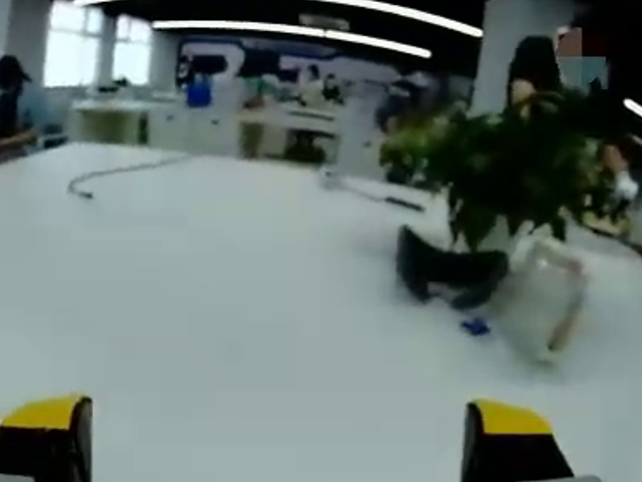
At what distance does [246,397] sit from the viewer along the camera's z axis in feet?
0.96

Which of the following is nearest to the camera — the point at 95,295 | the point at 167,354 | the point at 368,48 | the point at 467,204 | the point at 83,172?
the point at 167,354

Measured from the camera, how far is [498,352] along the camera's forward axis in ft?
1.34

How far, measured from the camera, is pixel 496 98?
2599 mm

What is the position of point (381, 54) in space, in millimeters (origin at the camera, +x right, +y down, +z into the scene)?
(817, -2305, 4054)

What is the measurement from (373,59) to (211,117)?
2.56 m

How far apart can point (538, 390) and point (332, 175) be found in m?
0.78

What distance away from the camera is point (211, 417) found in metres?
0.26

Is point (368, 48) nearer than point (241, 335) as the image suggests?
No

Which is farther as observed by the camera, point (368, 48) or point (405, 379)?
point (368, 48)

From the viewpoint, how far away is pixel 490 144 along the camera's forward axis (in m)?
0.48

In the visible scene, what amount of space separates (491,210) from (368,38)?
4.37 meters

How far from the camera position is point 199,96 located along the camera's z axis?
2.90 metres

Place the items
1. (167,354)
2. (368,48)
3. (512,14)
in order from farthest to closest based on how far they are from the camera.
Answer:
(368,48) → (512,14) → (167,354)

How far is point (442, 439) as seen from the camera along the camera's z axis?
0.906ft

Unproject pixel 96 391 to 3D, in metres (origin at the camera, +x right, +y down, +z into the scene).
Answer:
(-0.186, 0.133, 0.248)

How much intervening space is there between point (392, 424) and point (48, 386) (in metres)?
0.30

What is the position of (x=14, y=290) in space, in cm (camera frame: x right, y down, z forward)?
(-36.9, 6.6, 32.3)

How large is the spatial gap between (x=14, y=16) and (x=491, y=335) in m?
4.18

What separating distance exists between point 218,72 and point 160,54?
92.2 centimetres

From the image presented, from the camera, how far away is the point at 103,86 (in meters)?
3.65

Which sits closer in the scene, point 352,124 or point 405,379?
point 405,379

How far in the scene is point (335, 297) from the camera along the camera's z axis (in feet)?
1.55
